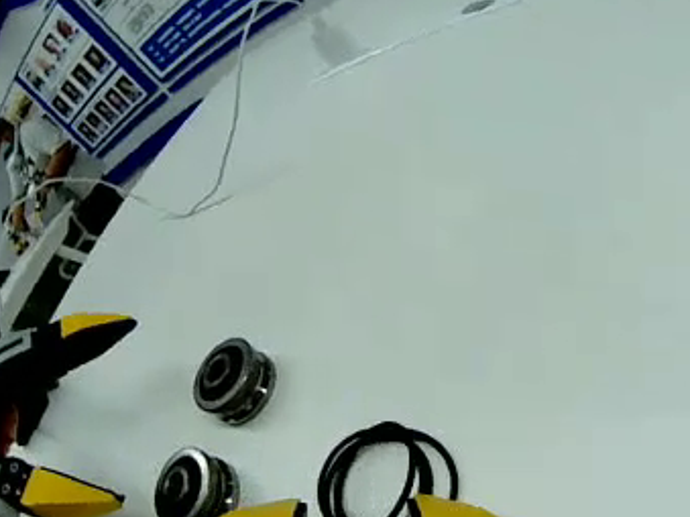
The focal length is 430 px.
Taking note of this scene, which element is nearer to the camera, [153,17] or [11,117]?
[153,17]

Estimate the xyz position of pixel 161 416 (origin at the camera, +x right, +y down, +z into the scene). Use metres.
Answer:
(-0.117, 0.098, 0.242)

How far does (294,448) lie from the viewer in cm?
17.1

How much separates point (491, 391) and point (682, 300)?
3.10 inches

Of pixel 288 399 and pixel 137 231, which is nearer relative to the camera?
pixel 288 399

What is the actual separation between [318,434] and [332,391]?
0.80 inches

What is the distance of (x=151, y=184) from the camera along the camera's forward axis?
68.6 cm

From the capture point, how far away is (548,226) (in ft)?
0.564

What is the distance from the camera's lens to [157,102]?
265.5cm

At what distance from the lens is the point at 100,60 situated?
239.2cm

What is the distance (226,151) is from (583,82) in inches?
16.49

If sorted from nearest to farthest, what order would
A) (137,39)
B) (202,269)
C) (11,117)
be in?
(202,269)
(137,39)
(11,117)

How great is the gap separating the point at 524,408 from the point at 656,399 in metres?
0.046

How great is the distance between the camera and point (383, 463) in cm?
14.5

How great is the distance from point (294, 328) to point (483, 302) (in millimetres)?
103

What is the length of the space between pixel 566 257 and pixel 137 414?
279 mm

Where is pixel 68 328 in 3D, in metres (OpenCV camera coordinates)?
(-0.163, 0.037, 0.212)

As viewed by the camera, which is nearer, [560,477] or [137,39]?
[560,477]

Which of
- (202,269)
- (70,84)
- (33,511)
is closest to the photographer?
(33,511)

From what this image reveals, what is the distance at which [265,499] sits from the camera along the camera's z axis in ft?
0.527

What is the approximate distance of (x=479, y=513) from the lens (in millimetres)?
91

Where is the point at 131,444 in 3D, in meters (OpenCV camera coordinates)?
(-0.145, 0.121, 0.242)

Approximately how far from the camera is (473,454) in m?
0.128
